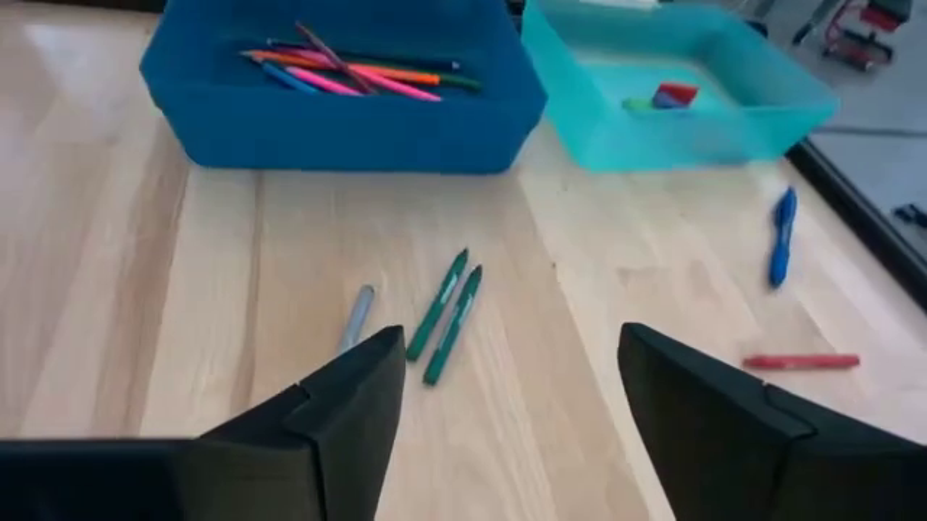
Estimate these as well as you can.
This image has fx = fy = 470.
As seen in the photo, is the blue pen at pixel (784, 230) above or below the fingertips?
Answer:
above
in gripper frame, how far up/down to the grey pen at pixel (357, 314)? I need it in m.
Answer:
down 0.065
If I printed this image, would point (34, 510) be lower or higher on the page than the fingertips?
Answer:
lower
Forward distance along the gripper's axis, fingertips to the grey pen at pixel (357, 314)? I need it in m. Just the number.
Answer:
0.144
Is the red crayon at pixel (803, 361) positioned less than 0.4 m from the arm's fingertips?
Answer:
yes
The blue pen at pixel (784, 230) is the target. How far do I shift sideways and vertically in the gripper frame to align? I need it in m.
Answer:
right 0.252 / down 0.054
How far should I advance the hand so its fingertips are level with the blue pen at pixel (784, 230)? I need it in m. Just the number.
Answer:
0.275
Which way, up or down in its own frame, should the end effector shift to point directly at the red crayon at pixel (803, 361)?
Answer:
down
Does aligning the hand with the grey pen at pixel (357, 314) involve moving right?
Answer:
no
